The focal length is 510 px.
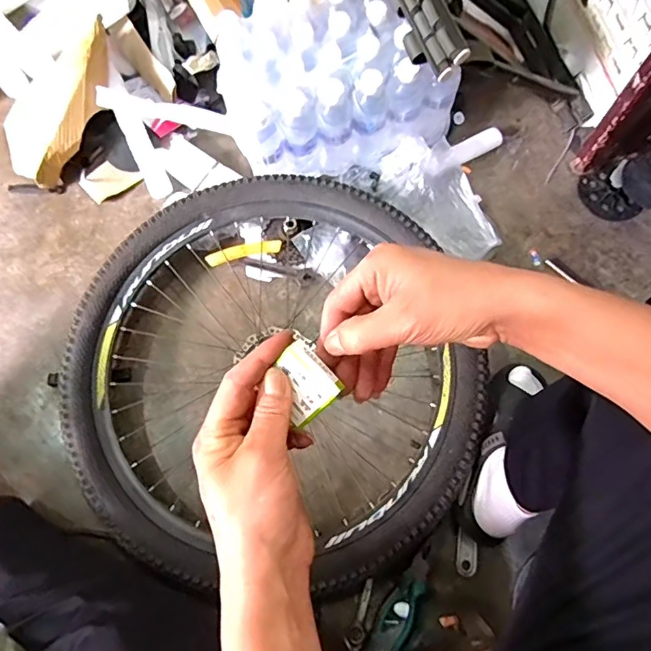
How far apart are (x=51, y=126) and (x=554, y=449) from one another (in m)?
0.947

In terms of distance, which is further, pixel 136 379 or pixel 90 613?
pixel 136 379

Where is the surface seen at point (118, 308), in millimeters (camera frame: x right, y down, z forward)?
(-340, -27, 836)

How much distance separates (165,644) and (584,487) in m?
0.482

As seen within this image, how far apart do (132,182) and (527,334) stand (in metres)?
0.854

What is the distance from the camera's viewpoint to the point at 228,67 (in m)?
0.820

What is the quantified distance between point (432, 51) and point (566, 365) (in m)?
0.559

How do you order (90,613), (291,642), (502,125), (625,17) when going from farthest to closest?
1. (502,125)
2. (625,17)
3. (90,613)
4. (291,642)

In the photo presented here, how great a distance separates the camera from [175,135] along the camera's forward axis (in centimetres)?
96.9

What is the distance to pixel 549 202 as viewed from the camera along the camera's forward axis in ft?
3.110

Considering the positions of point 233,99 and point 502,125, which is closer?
point 233,99

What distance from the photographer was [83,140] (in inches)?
37.02

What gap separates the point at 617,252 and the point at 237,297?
2.249 feet

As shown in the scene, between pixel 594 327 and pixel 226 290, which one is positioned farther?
pixel 226 290

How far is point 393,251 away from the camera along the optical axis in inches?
12.66

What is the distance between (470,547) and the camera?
774 mm

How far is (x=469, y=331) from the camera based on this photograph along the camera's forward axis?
1.043ft

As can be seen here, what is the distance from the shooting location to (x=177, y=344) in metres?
0.870

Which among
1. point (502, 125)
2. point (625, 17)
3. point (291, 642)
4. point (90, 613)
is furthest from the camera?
point (502, 125)

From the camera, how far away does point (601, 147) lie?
0.882 meters

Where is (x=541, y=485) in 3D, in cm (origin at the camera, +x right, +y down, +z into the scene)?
(25.1, 18.6, 59.0)

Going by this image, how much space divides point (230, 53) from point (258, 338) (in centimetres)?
45.8

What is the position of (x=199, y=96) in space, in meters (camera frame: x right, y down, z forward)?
(-0.244, -0.444, 0.984)
